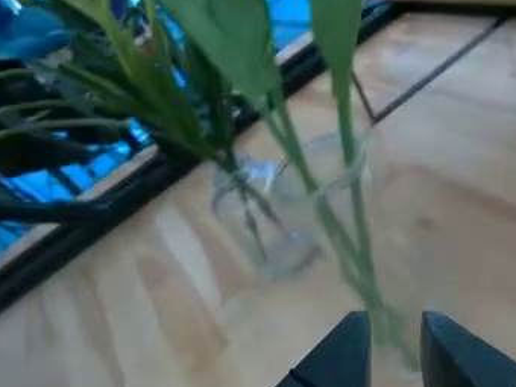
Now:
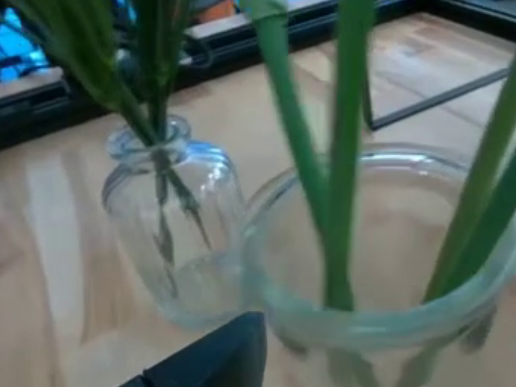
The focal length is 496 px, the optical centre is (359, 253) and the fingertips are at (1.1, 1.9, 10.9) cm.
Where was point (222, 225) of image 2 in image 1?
[284, 210]
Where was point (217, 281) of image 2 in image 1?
[293, 247]
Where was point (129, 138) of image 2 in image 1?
[218, 172]
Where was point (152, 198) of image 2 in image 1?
[238, 202]
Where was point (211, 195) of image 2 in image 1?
[272, 191]
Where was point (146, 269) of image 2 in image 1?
[246, 248]
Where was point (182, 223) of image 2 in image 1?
[260, 214]
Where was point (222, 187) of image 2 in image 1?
[276, 184]
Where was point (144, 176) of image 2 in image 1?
[232, 191]
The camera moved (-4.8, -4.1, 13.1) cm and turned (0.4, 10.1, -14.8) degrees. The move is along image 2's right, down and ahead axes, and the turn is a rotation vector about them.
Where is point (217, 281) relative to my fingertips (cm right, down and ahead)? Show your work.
Same point in image 1: (293, 247)
Lens distortion: small
Without the rotation = (293, 247) rotated by (-0.4, -10.1, 14.8) degrees = (205, 221)
Shift in y = 221 - 281 = -60 px
Pixels from centre = 221 - 253 = -32 px
Depth = (focal length * move down - pixels from centre * move ahead) / shift = (496 * (-4.1) - (-32) * 13.1) / (-60) = (-2033.6 - (-419.2)) / (-60) = -1614.4 / (-60) = 26.9 cm
Right of the camera = (x - centre x) * depth / focal length = (217 - 359) * 26.9 / 496 = -7.7 cm
Down from the camera = (y - centre y) * depth / focal length = (281 - 253) * 26.9 / 496 = 1.5 cm
From the fingertips = (right, down, depth) - fingertips = (-7.7, 1.5, 26.9) - (1.1, 1.9, 10.9) = (-8.8, -0.4, 16.0) cm
Between the fingers? no
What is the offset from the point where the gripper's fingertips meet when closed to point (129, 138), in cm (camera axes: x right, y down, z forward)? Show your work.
Same point in image 1: (218, 172)
Lens distortion: small, but the point shifts too little to triangulate reliably
Depth ~ 21.3 cm
Right of the camera = (x - centre x) * depth / focal length = (129 - 359) * 21.3 / 496 = -9.9 cm
Down from the camera = (y - centre y) * depth / focal length = (138 - 253) * 21.3 / 496 = -4.9 cm
From the fingertips = (right, down, depth) - fingertips = (-9.9, -4.9, 21.3) - (1.1, 1.9, 10.9) = (-11.0, -6.8, 10.4) cm
Between the fingers? no
